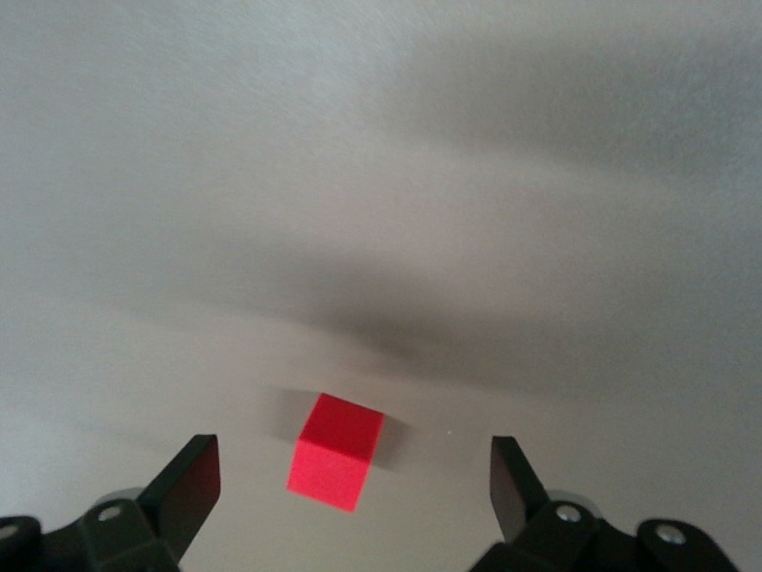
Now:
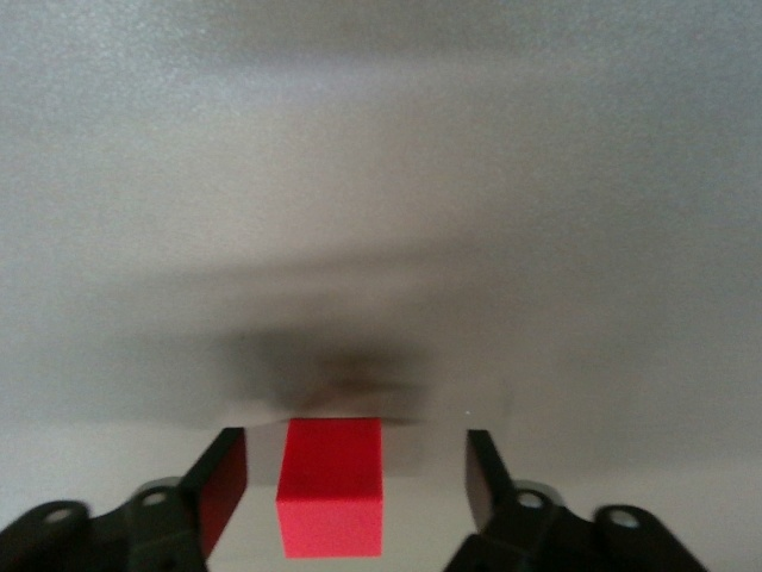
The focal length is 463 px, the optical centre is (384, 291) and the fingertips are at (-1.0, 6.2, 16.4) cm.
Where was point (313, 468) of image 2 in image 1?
[329, 428]
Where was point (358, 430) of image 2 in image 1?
[366, 416]
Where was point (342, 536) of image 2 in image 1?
[332, 485]
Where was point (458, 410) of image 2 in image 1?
[444, 428]
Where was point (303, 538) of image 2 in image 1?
[304, 476]
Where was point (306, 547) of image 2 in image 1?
[304, 485]
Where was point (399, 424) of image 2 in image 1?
[395, 424]
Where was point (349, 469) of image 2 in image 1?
[351, 437]
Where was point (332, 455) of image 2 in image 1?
[343, 423]
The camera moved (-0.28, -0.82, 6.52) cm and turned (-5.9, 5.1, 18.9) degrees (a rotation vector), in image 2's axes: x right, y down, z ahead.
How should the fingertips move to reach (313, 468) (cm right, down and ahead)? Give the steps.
Match in image 1: (329, 428)
Lens distortion: small
With the camera's turn undone = (329, 428) rotated by (5.9, -5.1, -18.9) degrees = (329, 396)
Shift in y = 396 - 468 = -72 px
Pixels from centre = 396 - 291 = 105 px
Depth = (focal length × move down - pixels from centre × move ahead) / shift = (463 × (-0.82) - 105 × 6.52) / (-72) = (-379.66 - 684.6) / (-72) = -1064.26 / (-72) = 14.8 cm
Right of the camera = (x - centre x) × depth / focal length = (313 - 384) × 14.8 / 463 = -2.3 cm
Down from the camera = (y - centre y) × depth / focal length = (468 - 291) × 14.8 / 463 = 5.7 cm
Offset = (right, down, depth) - fingertips = (-2.3, 5.7, 14.8) - (-1.0, 6.2, 16.4) = (-1.3, -0.5, -1.6) cm
Between the fingers? yes
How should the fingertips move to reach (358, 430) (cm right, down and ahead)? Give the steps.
Match in image 1: (366, 416)
Lens distortion: small
With the camera's turn undone = (366, 416) rotated by (5.9, -5.1, -18.9) degrees = (359, 373)
Shift in y = 373 - 430 = -57 px
Pixels from centre = 373 - 291 = 82 px
Depth = (focal length × move down - pixels from centre × move ahead) / shift = (463 × (-0.82) - 82 × 6.52) / (-57) = (-379.66 - 534.64) / (-57) = -914.3 / (-57) = 16.0 cm
Right of the camera = (x - centre x) × depth / focal length = (358 - 384) × 16.0 / 463 = -0.9 cm
Down from the camera = (y - centre y) × depth / focal length = (430 - 291) × 16.0 / 463 = 4.8 cm
Offset = (right, down, depth) - fingertips = (-0.9, 4.8, 16.0) - (-1.0, 6.2, 16.4) = (0.1, -1.4, -0.4) cm
Between the fingers? maybe
